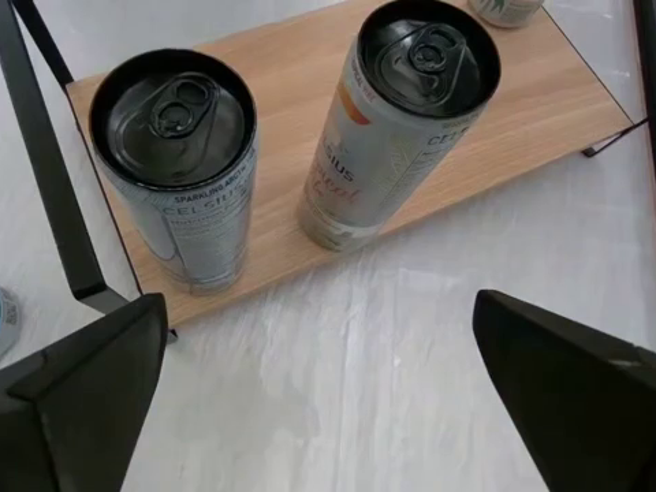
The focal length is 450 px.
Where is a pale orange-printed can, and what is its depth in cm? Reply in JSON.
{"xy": [398, 123], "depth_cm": 16.4}
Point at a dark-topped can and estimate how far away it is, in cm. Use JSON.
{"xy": [175, 163], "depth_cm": 14.5}
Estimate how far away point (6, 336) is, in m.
0.288
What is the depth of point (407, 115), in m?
0.159
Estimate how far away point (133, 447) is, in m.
0.089
